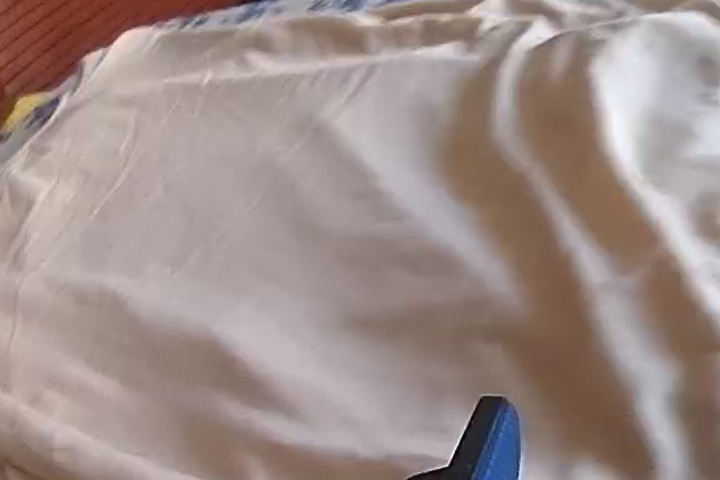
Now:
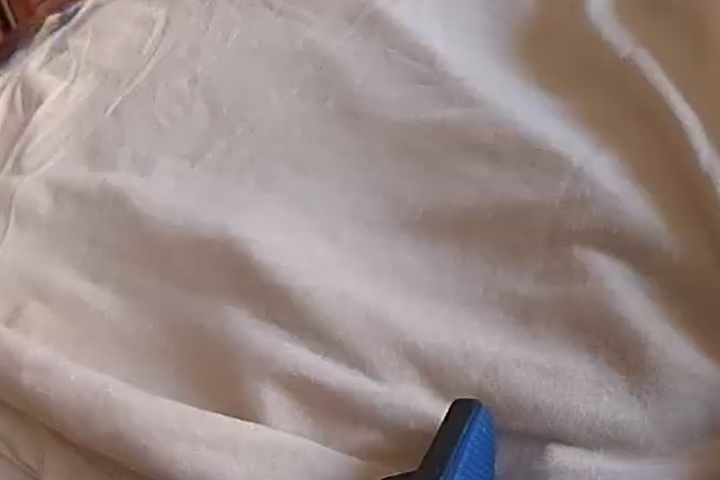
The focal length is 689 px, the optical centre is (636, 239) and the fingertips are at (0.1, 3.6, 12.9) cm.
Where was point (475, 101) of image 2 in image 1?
[402, 215]
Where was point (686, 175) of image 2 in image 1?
[566, 278]
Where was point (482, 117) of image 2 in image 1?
[408, 230]
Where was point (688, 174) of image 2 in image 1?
[567, 278]
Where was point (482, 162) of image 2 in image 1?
[409, 270]
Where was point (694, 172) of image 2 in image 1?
[572, 276]
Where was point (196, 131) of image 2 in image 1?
[175, 237]
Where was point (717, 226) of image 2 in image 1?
[589, 322]
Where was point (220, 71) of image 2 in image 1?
[191, 179]
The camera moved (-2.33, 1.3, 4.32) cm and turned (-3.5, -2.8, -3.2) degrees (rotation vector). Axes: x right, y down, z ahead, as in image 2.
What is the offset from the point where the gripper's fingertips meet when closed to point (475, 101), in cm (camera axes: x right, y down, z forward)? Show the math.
Same point in image 1: (402, 215)
Lens distortion: small
With the camera's turn undone = (402, 215) rotated by (3.5, 2.8, 3.2) degrees = (441, 161)
Shift in y = 161 - 101 = 60 px
Pixels from centre = 161 - 239 = -78 px
Depth = (focal length · move down - pixels from centre · move ahead) / shift = (689 · 1.3 - (-78) · 4.32) / 60 = (895.7 - (-336.96)) / 60 = 1232.66 / 60 = 20.5 cm
Right of the camera ≈ -5.0 cm
Down from the camera ≈ -4.2 cm
Offset = (right, down, depth) - fingertips = (-5.0, -4.2, 20.5) - (0.1, 3.6, 12.9) = (-5.1, -7.8, 7.6) cm
Would the fingertips close on that exact spot? no
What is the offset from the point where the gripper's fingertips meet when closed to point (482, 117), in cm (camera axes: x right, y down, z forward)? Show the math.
Same point in image 1: (408, 230)
Lens distortion: small
With the camera's turn undone = (408, 230) rotated by (3.5, 2.8, 3.2) degrees = (446, 177)
Shift in y = 177 - 117 = 60 px
Pixels from centre = 177 - 239 = -62 px
Depth = (focal length · move down - pixels from centre · move ahead) / shift = (689 · 1.3 - (-62) · 4.32) / 60 = (895.7 - (-267.84)) / 60 = 1163.54 / 60 = 19.4 cm
Right of the camera = (x - centre x) · depth / focal length = (482 - 636) · 19.4 / 689 = -4.3 cm
Down from the camera = (y - centre y) · depth / focal length = (117 - 239) · 19.4 / 689 = -3.4 cm
Offset = (right, down, depth) - fingertips = (-4.3, -3.4, 19.4) - (0.1, 3.6, 12.9) = (-4.4, -7.0, 6.5) cm
Would the fingertips close on that exact spot? no
